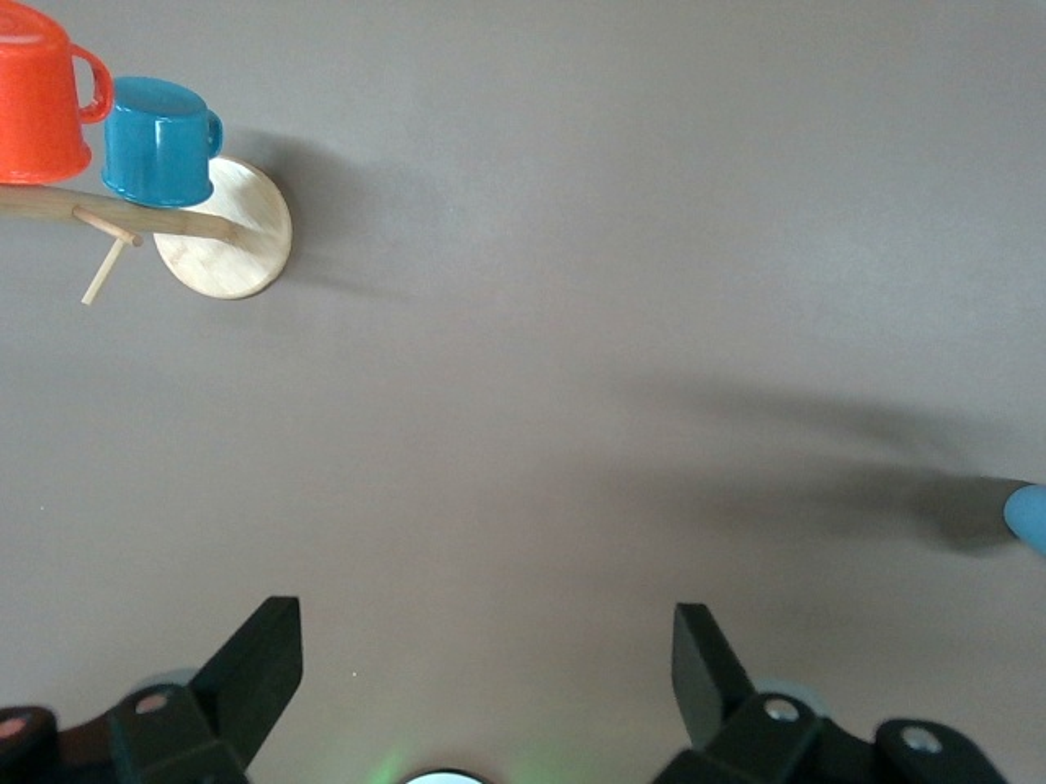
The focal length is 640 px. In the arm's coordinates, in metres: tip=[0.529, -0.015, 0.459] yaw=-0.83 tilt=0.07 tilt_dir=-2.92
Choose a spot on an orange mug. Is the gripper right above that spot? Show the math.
Orange mug: at (44, 147)
Going straight down, the gripper lands at: (534, 392)
Error right in the image ≈ -0.252 m
Error up in the image ≈ 0.175 m
Image right, in the arm's axes = (cos(yaw), sin(yaw)) = (cos(-0.83), sin(-0.83)) = (0.675, -0.738)
Image up, in the arm's axes = (-sin(yaw), cos(yaw)) = (0.738, 0.675)
Move = error right × image right + error up × image up = -0.252 × (0.675, -0.738) + 0.175 × (0.738, 0.675) = (-0.041, 0.304) m
New position = tip + move = (0.529, -0.015) + (-0.041, 0.304) = (0.488, 0.289) m
Length of the move = √((-0.041)² + 0.304²) = 0.307 m
Lined up (within 0.02 m)? 0.307 ≥ 0.02, so no
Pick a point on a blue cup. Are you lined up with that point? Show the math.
Blue cup: at (160, 129)
Going straight down, the gripper lands at: (534, 392)
Error right in the image ≈ -0.252 m
Error up in the image ≈ 0.212 m
Image right, in the arm's axes = (cos(yaw), sin(yaw)) = (cos(-0.83), sin(-0.83)) = (0.675, -0.738)
Image up, in the arm's axes = (-sin(yaw), cos(yaw)) = (0.738, 0.675)
Move = error right × image right + error up × image up = -0.252 × (0.675, -0.738) + 0.212 × (0.738, 0.675) = (-0.014, 0.329) m
New position = tip + move = (0.529, -0.015) + (-0.014, 0.329) = (0.515, 0.314) m
Length of the move = √((-0.014)² + 0.329²) = 0.329 m
Lined up (within 0.02 m)? 0.329 ≥ 0.02, so no
